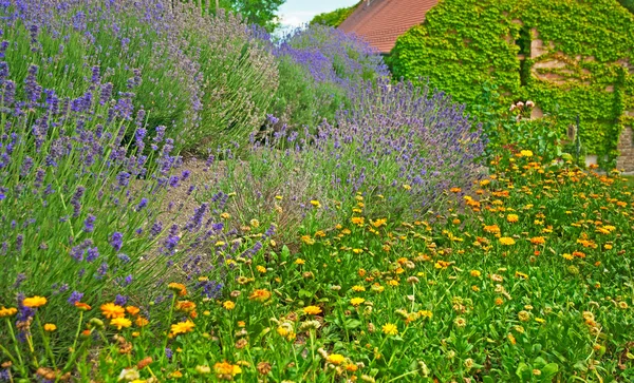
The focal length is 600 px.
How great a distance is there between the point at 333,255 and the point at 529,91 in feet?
42.9

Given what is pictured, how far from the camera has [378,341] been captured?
9.17 ft

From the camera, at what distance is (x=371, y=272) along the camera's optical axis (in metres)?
3.60

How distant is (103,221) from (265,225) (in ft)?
4.80

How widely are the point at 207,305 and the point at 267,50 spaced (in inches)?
252

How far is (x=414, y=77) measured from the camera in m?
14.4

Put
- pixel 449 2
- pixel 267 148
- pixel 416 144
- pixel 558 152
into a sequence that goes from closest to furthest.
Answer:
1. pixel 267 148
2. pixel 416 144
3. pixel 558 152
4. pixel 449 2

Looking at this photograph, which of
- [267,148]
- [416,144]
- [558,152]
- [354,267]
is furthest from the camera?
[558,152]

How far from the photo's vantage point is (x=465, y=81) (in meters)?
14.7

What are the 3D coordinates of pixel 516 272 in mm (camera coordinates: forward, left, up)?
(3600, -1188, -485)

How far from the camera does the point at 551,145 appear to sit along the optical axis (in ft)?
27.2

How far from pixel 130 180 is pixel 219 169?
246cm

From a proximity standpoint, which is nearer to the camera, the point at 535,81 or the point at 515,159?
the point at 515,159

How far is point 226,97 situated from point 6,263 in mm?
4698

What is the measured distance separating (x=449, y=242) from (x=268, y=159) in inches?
59.8

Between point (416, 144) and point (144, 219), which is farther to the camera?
point (416, 144)

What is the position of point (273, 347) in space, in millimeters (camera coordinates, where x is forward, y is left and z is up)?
(2492, 181, -646)

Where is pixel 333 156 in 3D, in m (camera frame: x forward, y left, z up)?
(5.36, -0.15, 0.31)

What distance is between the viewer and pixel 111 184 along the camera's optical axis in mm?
2863

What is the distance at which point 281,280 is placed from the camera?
3.67 meters

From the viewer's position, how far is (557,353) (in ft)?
9.32

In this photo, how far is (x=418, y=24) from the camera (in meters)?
14.7

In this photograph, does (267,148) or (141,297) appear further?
(267,148)
